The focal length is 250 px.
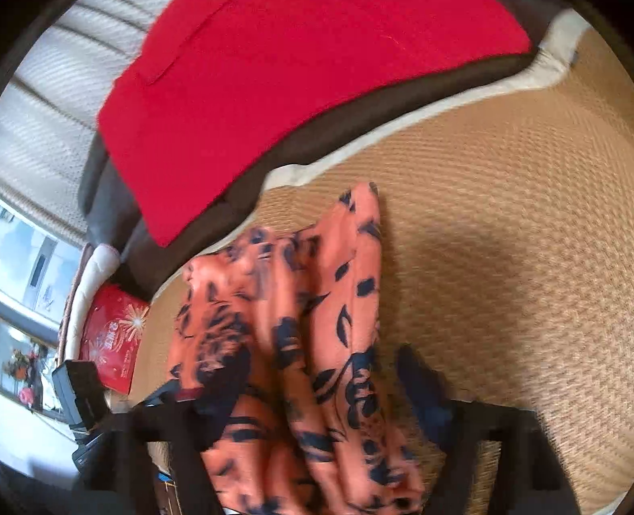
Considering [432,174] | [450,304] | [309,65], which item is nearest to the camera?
[450,304]

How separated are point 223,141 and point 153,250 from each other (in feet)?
1.100

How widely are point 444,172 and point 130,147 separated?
1.900ft

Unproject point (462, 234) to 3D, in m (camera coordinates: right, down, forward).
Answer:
(0.092, -0.016, 0.137)

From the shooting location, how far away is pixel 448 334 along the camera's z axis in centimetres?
11.5

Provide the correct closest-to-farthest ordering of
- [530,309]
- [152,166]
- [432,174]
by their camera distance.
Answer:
[530,309]
[432,174]
[152,166]

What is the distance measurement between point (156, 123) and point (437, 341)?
542 millimetres

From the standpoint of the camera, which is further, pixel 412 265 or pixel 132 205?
pixel 132 205

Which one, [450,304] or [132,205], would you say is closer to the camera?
[450,304]

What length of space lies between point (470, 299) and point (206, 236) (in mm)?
476

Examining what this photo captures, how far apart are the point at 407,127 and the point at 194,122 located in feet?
1.121

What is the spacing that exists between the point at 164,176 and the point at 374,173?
0.413m

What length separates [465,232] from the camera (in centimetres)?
13.6

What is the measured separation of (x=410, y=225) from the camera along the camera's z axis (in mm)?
165

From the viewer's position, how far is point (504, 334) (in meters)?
0.095

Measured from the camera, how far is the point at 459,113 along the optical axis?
0.186m

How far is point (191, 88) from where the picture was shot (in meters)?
0.312

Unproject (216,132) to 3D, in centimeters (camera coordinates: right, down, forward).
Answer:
(-16.6, -21.0, 34.9)

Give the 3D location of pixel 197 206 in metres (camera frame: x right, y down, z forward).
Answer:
(-0.229, -0.101, 0.431)

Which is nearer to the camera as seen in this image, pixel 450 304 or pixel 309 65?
pixel 450 304

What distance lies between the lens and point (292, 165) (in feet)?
1.028

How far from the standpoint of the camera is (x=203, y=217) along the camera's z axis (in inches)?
17.59

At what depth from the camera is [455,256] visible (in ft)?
0.437
